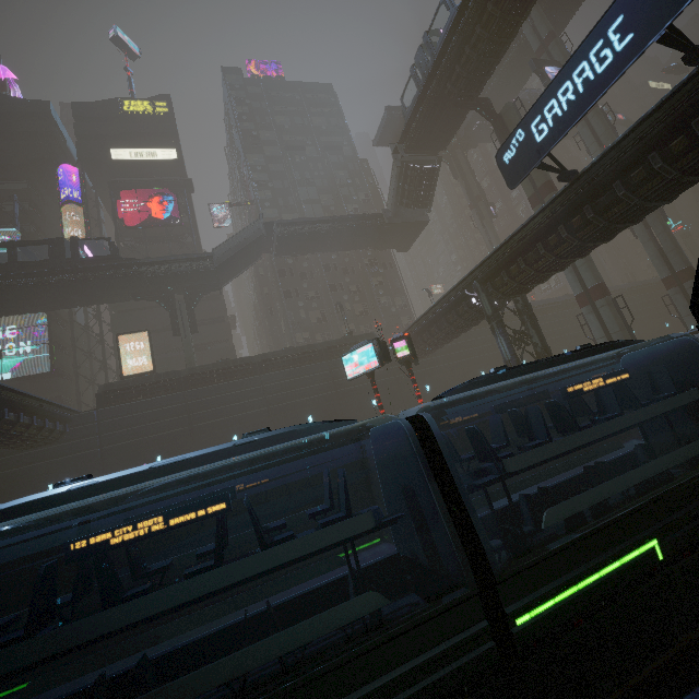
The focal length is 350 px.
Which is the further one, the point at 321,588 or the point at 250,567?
the point at 321,588

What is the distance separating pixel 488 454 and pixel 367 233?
121 ft

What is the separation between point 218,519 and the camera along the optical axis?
4.99 meters

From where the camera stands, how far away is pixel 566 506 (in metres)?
6.14

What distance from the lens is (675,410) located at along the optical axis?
8688mm

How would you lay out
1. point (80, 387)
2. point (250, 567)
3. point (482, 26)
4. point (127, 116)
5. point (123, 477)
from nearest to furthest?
point (250, 567) < point (123, 477) < point (482, 26) < point (80, 387) < point (127, 116)

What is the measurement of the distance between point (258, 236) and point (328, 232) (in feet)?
24.5

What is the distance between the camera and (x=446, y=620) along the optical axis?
4.88 meters

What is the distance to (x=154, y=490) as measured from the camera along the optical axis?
1099cm

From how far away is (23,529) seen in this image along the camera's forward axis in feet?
32.4

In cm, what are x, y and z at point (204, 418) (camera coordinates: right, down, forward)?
(-1134, 544, 2739)

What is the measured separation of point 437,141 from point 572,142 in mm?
41729

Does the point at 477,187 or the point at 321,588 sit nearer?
the point at 321,588

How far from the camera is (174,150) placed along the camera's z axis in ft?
151

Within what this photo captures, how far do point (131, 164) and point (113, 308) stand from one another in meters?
20.0

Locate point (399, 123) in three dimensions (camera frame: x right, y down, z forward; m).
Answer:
(6.46, -29.30, 45.41)

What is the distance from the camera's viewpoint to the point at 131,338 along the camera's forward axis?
37906 mm

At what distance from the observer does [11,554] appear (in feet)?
72.2

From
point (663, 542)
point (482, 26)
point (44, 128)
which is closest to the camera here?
point (663, 542)

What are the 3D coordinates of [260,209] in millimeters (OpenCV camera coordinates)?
(-11612, -18309, 45594)

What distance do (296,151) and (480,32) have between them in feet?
107

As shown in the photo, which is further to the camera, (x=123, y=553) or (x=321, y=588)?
(x=123, y=553)

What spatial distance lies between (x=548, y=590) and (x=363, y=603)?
2.91 metres
